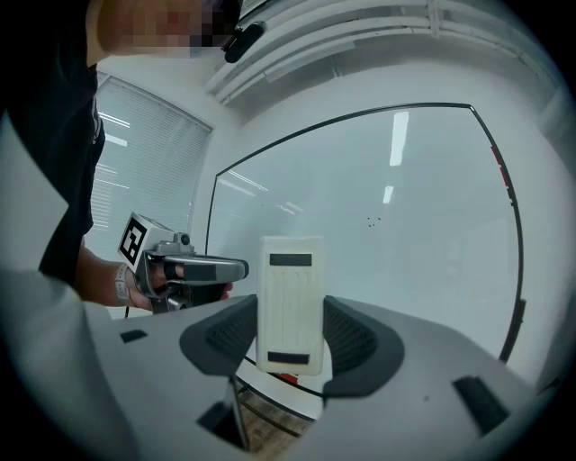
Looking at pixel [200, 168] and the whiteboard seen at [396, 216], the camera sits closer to the whiteboard seen at [396, 216].
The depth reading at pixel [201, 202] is 1028 millimeters.
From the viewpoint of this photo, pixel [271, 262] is 99 millimeters away.
